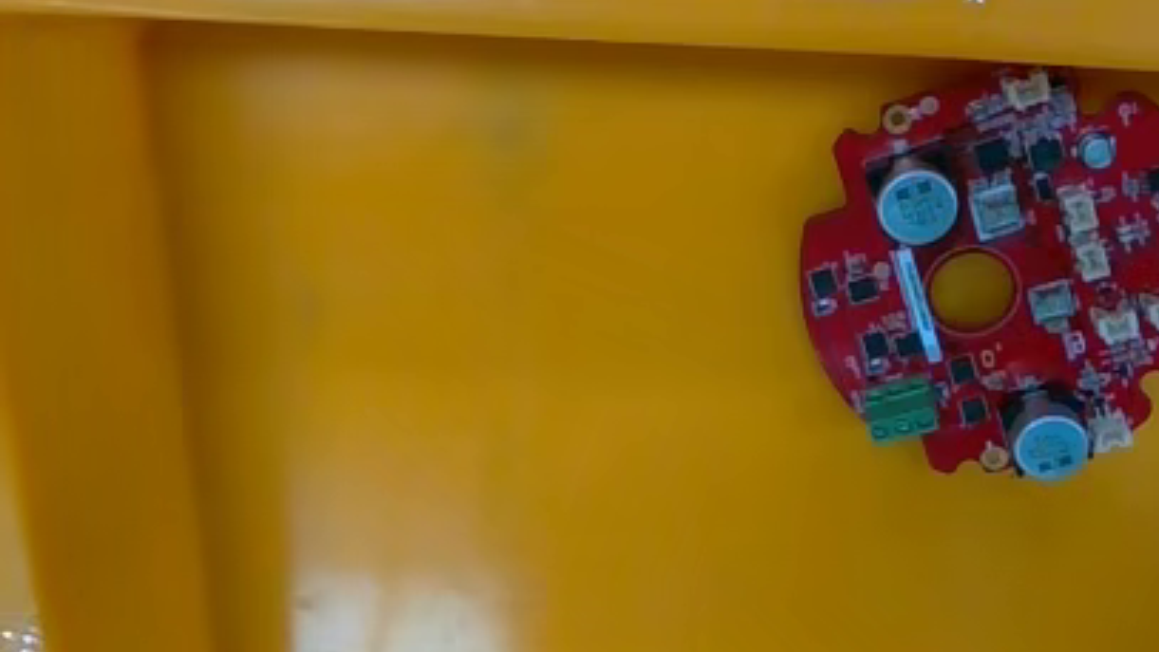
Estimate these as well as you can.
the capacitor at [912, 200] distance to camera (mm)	226
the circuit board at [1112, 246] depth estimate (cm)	24.0
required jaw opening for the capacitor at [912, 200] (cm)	1.7
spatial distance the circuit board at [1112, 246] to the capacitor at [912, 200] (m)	0.049
